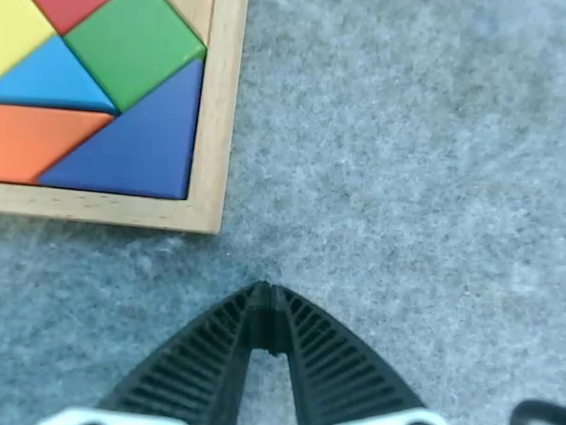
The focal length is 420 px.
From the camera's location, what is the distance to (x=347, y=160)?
141 mm

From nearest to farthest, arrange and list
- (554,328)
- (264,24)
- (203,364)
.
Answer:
(203,364), (554,328), (264,24)

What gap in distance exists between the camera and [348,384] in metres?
0.08

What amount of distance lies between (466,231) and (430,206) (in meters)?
0.01

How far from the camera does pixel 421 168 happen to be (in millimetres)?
138

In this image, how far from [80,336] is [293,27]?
0.13 metres

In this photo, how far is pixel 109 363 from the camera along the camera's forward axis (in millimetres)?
136

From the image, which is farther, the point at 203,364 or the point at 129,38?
the point at 129,38

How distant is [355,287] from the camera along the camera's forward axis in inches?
5.28

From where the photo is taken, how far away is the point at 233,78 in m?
0.14

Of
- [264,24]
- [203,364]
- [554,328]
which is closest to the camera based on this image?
[203,364]

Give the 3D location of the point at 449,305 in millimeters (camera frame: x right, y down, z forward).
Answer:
(53, 29, 131)

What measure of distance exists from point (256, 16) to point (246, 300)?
10.1 cm

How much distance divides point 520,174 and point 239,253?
0.10 meters

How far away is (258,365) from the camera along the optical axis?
0.13 meters

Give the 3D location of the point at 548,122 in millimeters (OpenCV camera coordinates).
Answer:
(89, -30, 137)

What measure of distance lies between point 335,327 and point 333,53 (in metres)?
0.10

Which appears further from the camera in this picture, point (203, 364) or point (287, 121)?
point (287, 121)

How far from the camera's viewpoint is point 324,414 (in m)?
0.07

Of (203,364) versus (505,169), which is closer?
(203,364)

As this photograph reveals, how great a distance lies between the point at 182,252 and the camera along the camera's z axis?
5.50 inches

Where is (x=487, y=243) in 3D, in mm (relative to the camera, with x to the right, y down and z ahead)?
(66, 10, 133)
